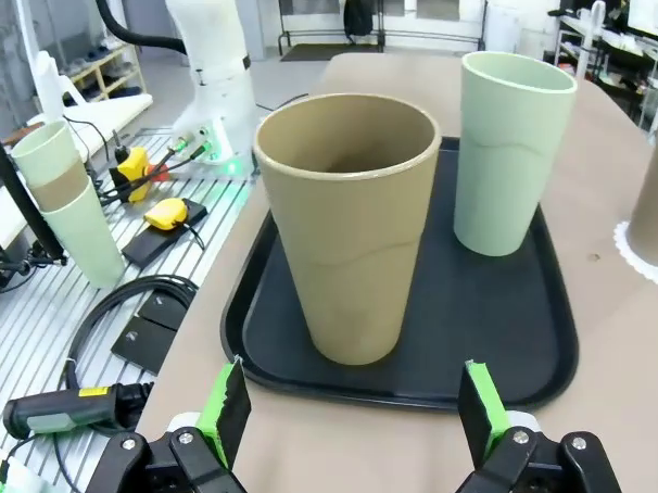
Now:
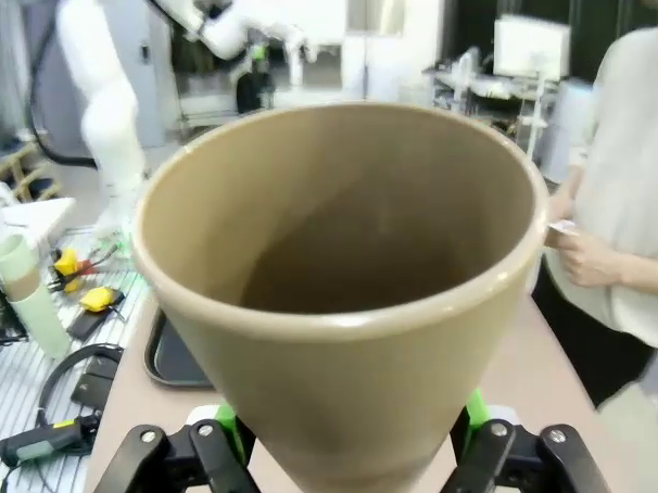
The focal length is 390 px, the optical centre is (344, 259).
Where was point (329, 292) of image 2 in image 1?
out of view
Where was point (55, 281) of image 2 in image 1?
[118, 188]
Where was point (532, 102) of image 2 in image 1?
out of view
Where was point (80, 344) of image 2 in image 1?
[137, 273]
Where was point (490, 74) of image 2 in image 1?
[620, 28]
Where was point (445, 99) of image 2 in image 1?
[572, 45]
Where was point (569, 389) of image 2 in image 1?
out of view
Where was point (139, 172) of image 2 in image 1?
[239, 56]
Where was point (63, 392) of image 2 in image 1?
[104, 339]
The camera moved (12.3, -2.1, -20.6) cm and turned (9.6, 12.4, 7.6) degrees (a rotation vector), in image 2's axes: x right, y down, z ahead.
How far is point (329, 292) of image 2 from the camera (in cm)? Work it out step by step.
In image 1: out of view, so can't triangulate
Depth ~ 14.1 cm
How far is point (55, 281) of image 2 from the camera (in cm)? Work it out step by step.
In image 1: (118, 188)
Lens distortion: too large to triangulate
Depth ~ 73.8 cm
